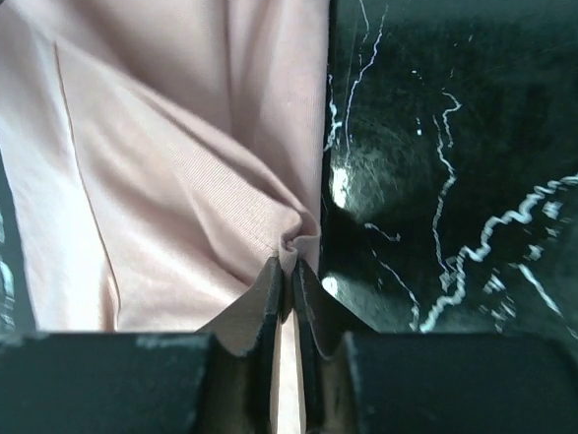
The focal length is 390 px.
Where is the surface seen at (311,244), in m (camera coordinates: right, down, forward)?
(0.009, 0.010, 0.146)

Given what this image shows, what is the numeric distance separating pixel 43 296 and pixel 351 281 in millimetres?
209

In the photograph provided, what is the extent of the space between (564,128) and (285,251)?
0.311 ft

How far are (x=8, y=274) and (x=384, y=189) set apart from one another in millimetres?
287

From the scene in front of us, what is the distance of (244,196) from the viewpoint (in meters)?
0.148

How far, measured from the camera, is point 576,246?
113 millimetres

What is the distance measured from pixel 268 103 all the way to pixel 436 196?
69 millimetres

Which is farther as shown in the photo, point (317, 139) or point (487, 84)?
point (317, 139)

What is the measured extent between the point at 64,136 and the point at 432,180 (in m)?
0.171

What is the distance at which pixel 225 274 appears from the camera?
0.163 m

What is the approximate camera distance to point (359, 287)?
0.492 feet

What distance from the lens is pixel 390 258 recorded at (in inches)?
5.57

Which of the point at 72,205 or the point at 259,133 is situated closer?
the point at 259,133

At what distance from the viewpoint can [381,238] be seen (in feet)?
0.464

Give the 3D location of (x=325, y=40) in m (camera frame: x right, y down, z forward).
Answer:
(0.013, -0.061, 0.132)

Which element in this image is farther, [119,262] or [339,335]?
[119,262]

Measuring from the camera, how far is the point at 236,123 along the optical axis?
154mm

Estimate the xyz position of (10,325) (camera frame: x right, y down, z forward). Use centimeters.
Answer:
(-21.9, 8.5, 30.1)

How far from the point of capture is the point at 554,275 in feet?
0.386

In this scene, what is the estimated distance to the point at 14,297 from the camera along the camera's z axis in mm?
287

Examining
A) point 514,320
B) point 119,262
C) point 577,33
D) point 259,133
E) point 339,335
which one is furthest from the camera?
point 119,262

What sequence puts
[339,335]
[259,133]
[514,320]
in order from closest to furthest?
[339,335] < [514,320] < [259,133]
